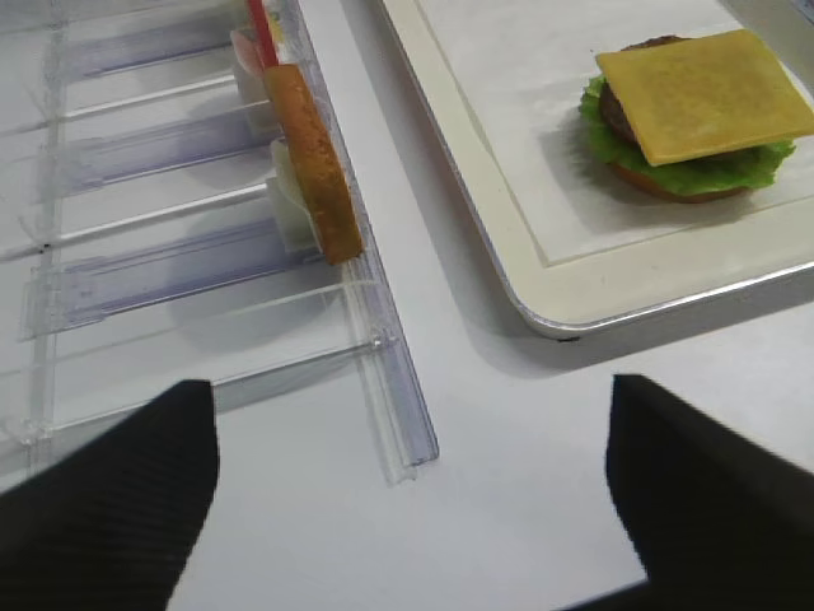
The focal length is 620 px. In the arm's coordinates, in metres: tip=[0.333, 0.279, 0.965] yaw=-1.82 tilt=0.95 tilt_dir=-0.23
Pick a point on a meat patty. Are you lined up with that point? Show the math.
Meat patty: pixel (617, 113)
Going straight down, the gripper lands at: (420, 562)
Offset right in the picture ≈ 0.112 m
Offset up in the picture ≈ 0.219 m
Picture right, in the arm's axes = (cos(yaw), sin(yaw)) = (cos(-1.82), sin(-1.82)) = (-0.247, -0.969)
Picture up, in the arm's axes = (-sin(yaw), cos(yaw)) = (0.969, -0.247)
Move = offset right × picture right + offset up × picture up = 0.112 × (-0.247, -0.969) + 0.219 × (0.969, -0.247) = (0.185, -0.163) m
Target = tip + move = (0.333, 0.279) + (0.185, -0.163) = (0.518, 0.116) m
Length of the move = √(0.185² + (-0.163)²) = 0.247 m
Lined up (within 0.02 m)? 0.247 ≥ 0.02, so no
